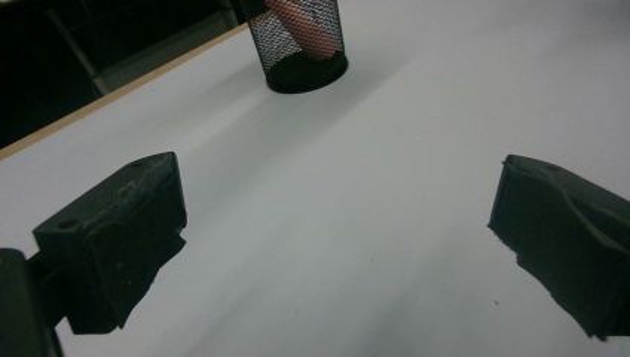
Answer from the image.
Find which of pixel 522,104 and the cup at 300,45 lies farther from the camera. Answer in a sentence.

Between the cup at 300,45 and pixel 522,104, the one that lies farther from the camera is the cup at 300,45.

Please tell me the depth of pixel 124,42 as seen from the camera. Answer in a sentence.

From the lens, pixel 124,42 is about 149.8 cm away.

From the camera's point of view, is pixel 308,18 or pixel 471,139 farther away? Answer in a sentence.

As for pixel 471,139 and pixel 308,18, the farther away is pixel 308,18.

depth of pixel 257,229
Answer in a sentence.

In camera coordinates, pixel 257,229 has a depth of 18.5 cm.

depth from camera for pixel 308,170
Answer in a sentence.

Seen from the camera, pixel 308,170 lies at a depth of 21.4 cm.

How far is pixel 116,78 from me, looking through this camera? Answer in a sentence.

Pixel 116,78 appears at a camera distance of 150.7 cm.

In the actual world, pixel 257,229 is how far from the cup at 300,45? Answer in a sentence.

Pixel 257,229 and the cup at 300,45 are 18.0 cm apart.

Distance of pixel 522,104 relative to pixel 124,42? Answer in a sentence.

The vector from pixel 124,42 to pixel 522,104 has a length of 174.8 cm.

